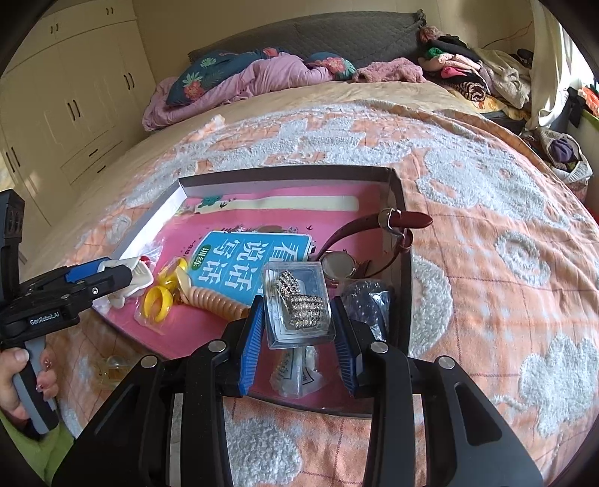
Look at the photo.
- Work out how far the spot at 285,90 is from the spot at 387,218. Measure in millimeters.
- Somewhere around 1358 millimeters.
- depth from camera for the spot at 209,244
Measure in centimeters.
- The camera is 23.6 centimeters from the spot at 209,244.
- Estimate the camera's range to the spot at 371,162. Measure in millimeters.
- Around 313 millimeters.
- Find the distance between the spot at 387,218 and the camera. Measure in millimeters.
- The camera is 120 millimeters from the spot at 387,218.
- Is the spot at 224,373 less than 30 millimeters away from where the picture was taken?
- No
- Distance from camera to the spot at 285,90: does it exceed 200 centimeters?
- No
